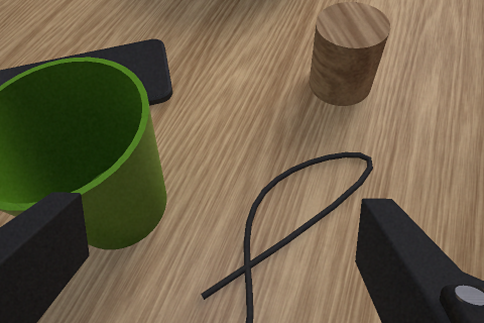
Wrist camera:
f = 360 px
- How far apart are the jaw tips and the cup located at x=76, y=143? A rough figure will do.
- The distance separating the cup located at x=76, y=143 from the fingertips is 15 cm.
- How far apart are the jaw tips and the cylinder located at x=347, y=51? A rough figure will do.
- The distance separating the cylinder located at x=347, y=51 from the fingertips is 16 cm.
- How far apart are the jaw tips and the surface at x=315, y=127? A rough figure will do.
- The distance separating the surface at x=315, y=127 from the fingertips is 17 cm.
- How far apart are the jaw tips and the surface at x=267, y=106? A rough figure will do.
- The distance separating the surface at x=267, y=106 from the fingertips is 18 cm.
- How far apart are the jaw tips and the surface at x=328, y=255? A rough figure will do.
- The distance separating the surface at x=328, y=255 from the fingertips is 12 cm.
